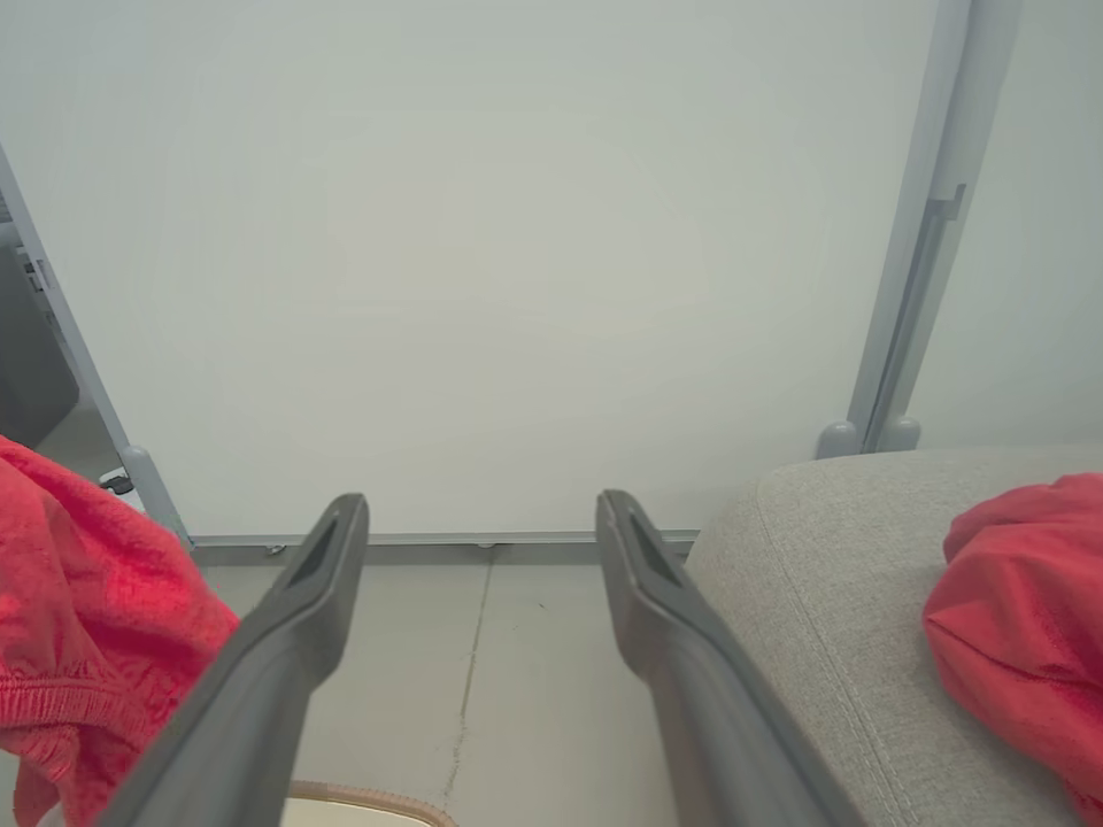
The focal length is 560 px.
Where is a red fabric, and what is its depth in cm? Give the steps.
Pixel: (1064, 610)
Endpoints: (1066, 477), (1066, 785)
Span in pixels = 785 - 477 = 308 px
True span ≈ 11.7 cm
Distance = focal length · true span / span in pixels = 560 · 11.7 / 308 = 21.3 cm
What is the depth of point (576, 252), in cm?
61.0
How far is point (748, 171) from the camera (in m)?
0.554
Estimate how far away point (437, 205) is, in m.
0.599
